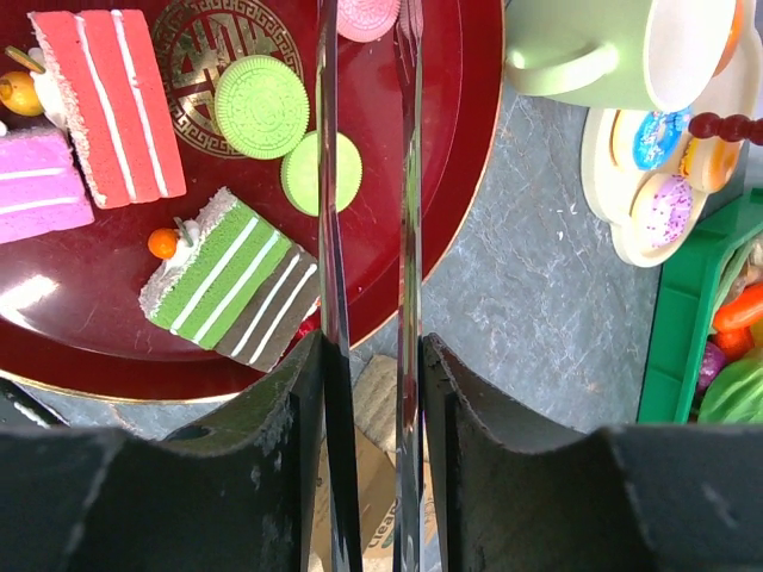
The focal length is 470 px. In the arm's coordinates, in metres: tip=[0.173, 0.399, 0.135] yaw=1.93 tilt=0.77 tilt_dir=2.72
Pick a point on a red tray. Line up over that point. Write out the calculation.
Red tray: pixel (75, 330)
Spot straight below the gripper: (264, 269)
Error right in the picture: about -0.079 m
Error up in the picture: about -0.020 m
Picture right, in the arm's axes = (cos(yaw), sin(yaw)) = (cos(1.93), sin(1.93)) = (-0.352, 0.936)
Picture up, in the arm's axes = (-sin(yaw), cos(yaw)) = (-0.936, -0.352)
Move = error right * picture right + error up * picture up = -0.079 * (-0.352, 0.936) + (-0.020) * (-0.936, -0.352) = (0.047, -0.067) m
Goal = tip + move = (0.173, 0.399) + (0.047, -0.067) = (0.220, 0.332) m
Length of the move = sqrt(0.047^2 + (-0.067)^2) = 0.082 m
Lined up to begin with (within 0.02 m)? 0.082 >= 0.02, so no
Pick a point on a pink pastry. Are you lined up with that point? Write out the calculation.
Pink pastry: pixel (43, 199)
Spot straight below the gripper: (264, 269)
Error right in the picture: about -0.078 m
Error up in the picture: about 0.042 m
Picture right, in the arm's axes = (cos(yaw), sin(yaw)) = (cos(1.93), sin(1.93)) = (-0.352, 0.936)
Picture up, in the arm's axes = (-sin(yaw), cos(yaw)) = (-0.936, -0.352)
Move = error right * picture right + error up * picture up = -0.078 * (-0.352, 0.936) + 0.042 * (-0.936, -0.352) = (-0.012, -0.088) m
Goal = tip + move = (0.173, 0.399) + (-0.012, -0.088) = (0.161, 0.311) m
Length of the move = sqrt((-0.012)^2 + (-0.088)^2) = 0.089 m
Lined up (within 0.02 m)? 0.089 >= 0.02, so no
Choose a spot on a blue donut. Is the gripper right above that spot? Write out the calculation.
Blue donut: pixel (652, 149)
Spot straight below the gripper: (264, 269)
Error right in the picture: about 0.328 m
Error up in the picture: about 0.040 m
Picture right, in the arm's axes = (cos(yaw), sin(yaw)) = (cos(1.93), sin(1.93)) = (-0.352, 0.936)
Picture up, in the arm's axes = (-sin(yaw), cos(yaw)) = (-0.936, -0.352)
Move = error right * picture right + error up * picture up = 0.328 * (-0.352, 0.936) + 0.040 * (-0.936, -0.352) = (-0.153, 0.293) m
Goal = tip + move = (0.173, 0.399) + (-0.153, 0.293) = (0.020, 0.692) m
Length of the move = sqrt((-0.153)^2 + 0.293^2) = 0.331 m
Lined up (within 0.02 m)? 0.331 >= 0.02, so no
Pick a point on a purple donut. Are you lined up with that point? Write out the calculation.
Purple donut: pixel (671, 205)
Spot straight below the gripper: (264, 269)
Error right in the picture: about 0.389 m
Error up in the picture: about -0.013 m (measured in the arm's xy plane; from this camera angle, the point appears above the landing spot)
Picture right, in the arm's axes = (cos(yaw), sin(yaw)) = (cos(1.93), sin(1.93)) = (-0.352, 0.936)
Picture up, in the arm's axes = (-sin(yaw), cos(yaw)) = (-0.936, -0.352)
Move = error right * picture right + error up * picture up = 0.389 * (-0.352, 0.936) + (-0.013) * (-0.936, -0.352) = (-0.125, 0.369) m
Goal = tip + move = (0.173, 0.399) + (-0.125, 0.369) = (0.048, 0.768) m
Length of the move = sqrt((-0.125)^2 + 0.369^2) = 0.390 m
Lined up (within 0.02 m)? 0.390 >= 0.02, so no
